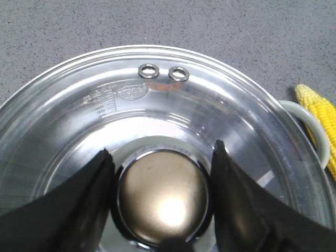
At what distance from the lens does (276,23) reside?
17.07 inches

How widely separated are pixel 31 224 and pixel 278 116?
181mm

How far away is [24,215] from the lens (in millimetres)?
69

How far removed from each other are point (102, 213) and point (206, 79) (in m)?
0.138

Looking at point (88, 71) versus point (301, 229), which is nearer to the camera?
point (301, 229)

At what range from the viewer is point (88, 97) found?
0.669 feet

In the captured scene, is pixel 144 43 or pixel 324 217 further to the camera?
pixel 144 43

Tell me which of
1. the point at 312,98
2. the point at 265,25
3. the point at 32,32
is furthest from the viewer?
the point at 265,25

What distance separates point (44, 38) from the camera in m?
0.367

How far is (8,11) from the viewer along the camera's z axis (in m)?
0.378

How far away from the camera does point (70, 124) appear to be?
207 millimetres

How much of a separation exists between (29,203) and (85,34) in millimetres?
346

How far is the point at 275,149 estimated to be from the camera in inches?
7.84

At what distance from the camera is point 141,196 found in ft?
0.341

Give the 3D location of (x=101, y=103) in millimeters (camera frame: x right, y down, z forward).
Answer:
(-55, -9, 214)

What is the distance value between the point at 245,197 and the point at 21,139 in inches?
6.30

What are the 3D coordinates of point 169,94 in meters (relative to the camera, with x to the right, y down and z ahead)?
(0.001, -0.017, 0.217)

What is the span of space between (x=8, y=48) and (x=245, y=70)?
33.5cm

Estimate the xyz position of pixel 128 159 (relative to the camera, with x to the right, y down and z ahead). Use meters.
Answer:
(-0.018, 0.020, 0.112)

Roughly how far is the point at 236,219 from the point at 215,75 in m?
0.137

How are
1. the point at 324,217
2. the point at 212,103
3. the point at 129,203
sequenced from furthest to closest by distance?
the point at 212,103 → the point at 324,217 → the point at 129,203

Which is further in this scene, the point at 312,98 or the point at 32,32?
the point at 32,32

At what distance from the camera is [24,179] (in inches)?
7.49
